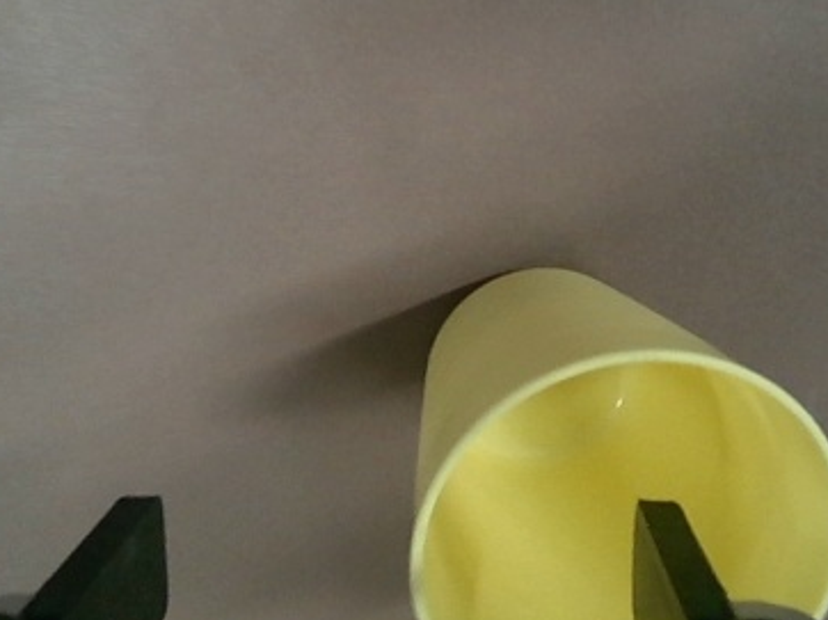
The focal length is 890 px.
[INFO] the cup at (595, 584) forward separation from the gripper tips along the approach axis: 0.02 m
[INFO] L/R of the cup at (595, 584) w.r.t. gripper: right
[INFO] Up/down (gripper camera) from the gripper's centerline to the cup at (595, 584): down
